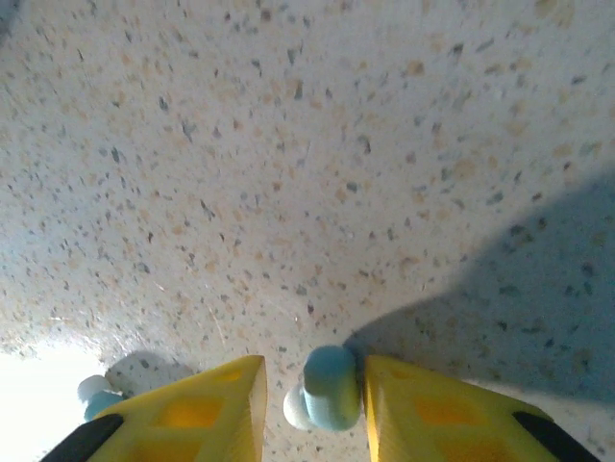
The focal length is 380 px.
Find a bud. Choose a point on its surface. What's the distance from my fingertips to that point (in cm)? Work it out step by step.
Where the fingertips would meet: pixel (314, 374), depth ≈ 9.3 cm
Bud: pixel (331, 386), depth ≈ 9.1 cm
Ahead = object depth - fingertip depth = 9.1 - 9.3 = -0.2 cm
Right of the fingertips ≈ 0.4 cm
Down from the fingertips ≈ 0.2 cm
Straight-line distance = √(ahead² + right² + down²) = √((-0.2)² + 0.4² + 0.2²) = 0.5 cm
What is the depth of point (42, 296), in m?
0.155
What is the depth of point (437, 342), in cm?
9.0
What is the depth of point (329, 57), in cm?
8.9
